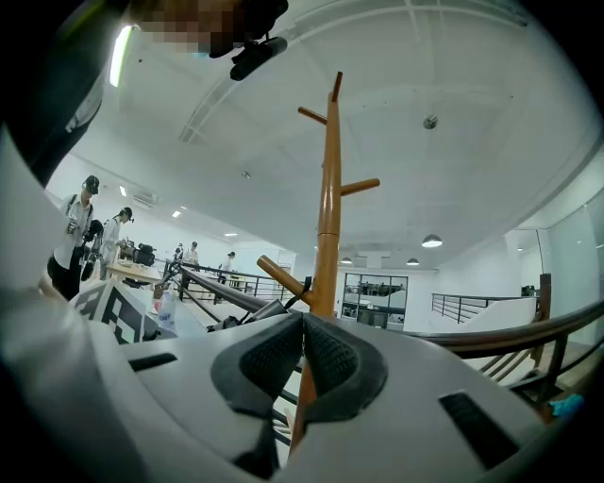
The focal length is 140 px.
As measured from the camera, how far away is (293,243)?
568.1 centimetres

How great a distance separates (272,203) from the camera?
421.8 centimetres

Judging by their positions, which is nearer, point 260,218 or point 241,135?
point 241,135

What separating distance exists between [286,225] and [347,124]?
3648 millimetres

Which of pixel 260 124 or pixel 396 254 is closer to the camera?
pixel 260 124

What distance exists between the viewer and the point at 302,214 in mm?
4706

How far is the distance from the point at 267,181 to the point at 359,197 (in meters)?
2.402

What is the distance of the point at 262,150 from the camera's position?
101.19 inches

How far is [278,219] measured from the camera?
470.8 cm

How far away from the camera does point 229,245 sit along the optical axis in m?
5.556

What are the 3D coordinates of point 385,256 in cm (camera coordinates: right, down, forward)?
(334.6, 58.8, 533.7)

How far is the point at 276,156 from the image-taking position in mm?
2687

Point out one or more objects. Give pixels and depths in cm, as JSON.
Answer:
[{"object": "thin black strap", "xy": [309, 282], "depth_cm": 16.9}, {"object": "coat rack", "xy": [327, 208], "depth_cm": 19.9}]

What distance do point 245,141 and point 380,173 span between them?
2.821 m

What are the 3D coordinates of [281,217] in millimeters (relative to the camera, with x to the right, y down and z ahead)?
(-723, -813, 4706)

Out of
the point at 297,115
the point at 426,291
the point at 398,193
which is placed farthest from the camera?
the point at 426,291

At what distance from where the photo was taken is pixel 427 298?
4760 mm

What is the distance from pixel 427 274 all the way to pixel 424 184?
4.714m
